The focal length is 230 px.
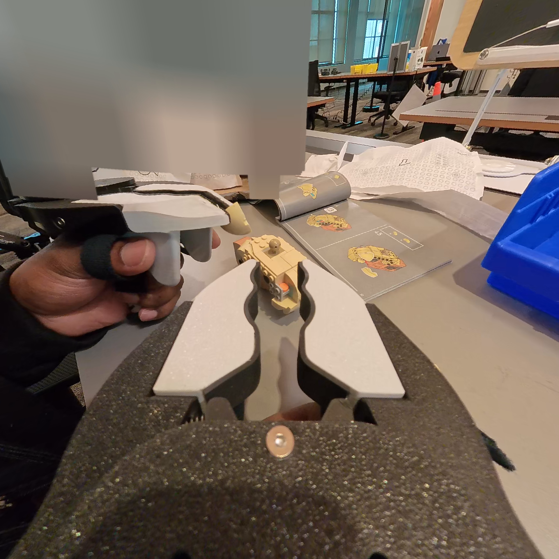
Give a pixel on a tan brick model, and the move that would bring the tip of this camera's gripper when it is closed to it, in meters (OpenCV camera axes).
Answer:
(272, 266), offset (-0.006, -0.001, 0.048)

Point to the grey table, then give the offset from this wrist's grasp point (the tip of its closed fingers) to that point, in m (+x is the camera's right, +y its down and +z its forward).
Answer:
(423, 332), offset (0.123, 0.055, 0.055)

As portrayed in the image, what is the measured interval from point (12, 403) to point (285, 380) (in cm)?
19.8

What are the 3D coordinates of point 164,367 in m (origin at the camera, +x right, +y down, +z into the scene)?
(-0.034, 0.026, 0.068)

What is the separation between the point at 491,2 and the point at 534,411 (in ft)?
2.002

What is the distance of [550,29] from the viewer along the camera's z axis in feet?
1.119

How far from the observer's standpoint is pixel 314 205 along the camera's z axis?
0.351 meters

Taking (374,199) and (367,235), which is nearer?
(367,235)

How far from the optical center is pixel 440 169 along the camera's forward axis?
35.9cm

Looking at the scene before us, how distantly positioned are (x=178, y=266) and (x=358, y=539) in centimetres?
15.1

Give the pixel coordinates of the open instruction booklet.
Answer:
[363, 251]

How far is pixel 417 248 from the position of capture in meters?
0.280

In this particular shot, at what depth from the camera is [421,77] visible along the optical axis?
361.0cm

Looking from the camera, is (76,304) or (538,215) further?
(538,215)

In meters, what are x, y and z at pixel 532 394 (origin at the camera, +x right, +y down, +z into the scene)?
(0.171, 0.078, 0.158)

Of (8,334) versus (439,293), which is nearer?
(8,334)

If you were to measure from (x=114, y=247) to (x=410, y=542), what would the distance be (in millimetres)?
168

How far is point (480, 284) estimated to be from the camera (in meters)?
0.233

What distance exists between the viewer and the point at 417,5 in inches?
195.89

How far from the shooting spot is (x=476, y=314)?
0.208 metres
